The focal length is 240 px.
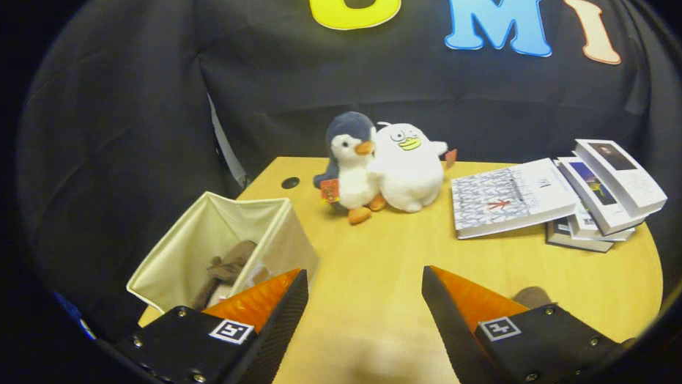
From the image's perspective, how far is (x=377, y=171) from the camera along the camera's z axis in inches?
17.60

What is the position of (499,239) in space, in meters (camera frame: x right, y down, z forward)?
(0.286, 0.105, 0.365)

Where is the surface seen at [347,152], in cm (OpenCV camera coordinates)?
(1.1, -8.1, 43.1)

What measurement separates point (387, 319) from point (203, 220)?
14.44 inches

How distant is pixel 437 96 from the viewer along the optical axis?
618 mm

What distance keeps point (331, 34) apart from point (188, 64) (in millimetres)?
602

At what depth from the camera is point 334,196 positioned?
480 millimetres

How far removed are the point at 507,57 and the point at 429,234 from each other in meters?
0.62

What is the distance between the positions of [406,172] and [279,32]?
67.2cm

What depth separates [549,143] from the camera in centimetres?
56.5

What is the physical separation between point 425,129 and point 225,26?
0.87 metres

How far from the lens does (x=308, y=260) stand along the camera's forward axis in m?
0.40

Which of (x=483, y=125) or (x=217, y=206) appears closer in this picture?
(x=217, y=206)

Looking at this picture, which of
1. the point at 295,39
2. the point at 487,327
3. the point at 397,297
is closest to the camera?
the point at 487,327

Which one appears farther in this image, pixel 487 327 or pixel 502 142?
pixel 502 142

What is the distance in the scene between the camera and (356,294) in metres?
0.36

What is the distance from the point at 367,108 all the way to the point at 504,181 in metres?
0.48

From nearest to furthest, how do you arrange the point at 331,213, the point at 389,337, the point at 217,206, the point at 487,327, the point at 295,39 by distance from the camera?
the point at 487,327, the point at 389,337, the point at 217,206, the point at 331,213, the point at 295,39

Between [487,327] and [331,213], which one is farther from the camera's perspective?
[331,213]

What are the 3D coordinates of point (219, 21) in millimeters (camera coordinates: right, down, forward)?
(-499, -726, 599)

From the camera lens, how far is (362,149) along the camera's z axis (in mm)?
429

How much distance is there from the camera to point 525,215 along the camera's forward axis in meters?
0.32

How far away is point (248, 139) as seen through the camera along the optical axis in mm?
928
